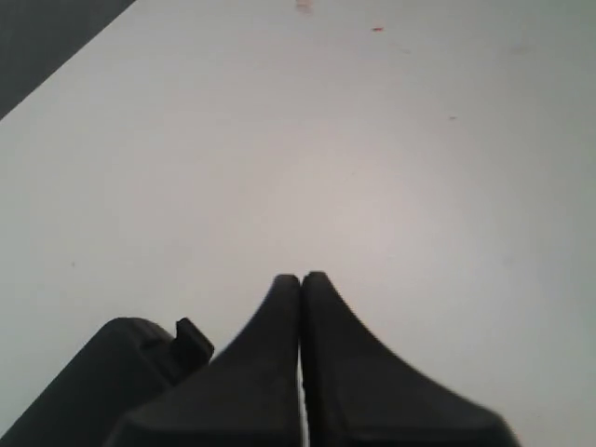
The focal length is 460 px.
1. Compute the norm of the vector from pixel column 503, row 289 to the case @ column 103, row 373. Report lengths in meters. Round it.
Around 0.24 meters.
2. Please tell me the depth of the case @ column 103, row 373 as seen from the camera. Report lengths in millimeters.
Somewhere near 263 millimeters.
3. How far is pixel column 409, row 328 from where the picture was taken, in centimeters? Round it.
Roughly 27 centimeters.
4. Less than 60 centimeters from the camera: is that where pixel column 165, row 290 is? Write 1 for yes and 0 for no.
1
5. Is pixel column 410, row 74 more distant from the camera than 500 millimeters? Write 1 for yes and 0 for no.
0
